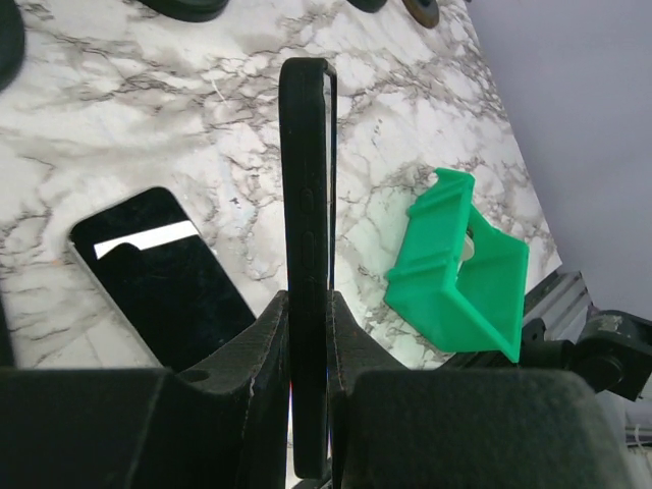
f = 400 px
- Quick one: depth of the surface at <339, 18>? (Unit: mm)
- ~455 millimetres
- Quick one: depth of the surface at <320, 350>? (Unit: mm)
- ~120 millimetres
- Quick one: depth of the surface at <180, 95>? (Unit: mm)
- ~300 millimetres
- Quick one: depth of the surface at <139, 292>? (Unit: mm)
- ~239 millimetres
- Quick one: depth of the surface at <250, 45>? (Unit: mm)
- ~357 millimetres
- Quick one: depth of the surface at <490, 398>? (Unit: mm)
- ~32 millimetres
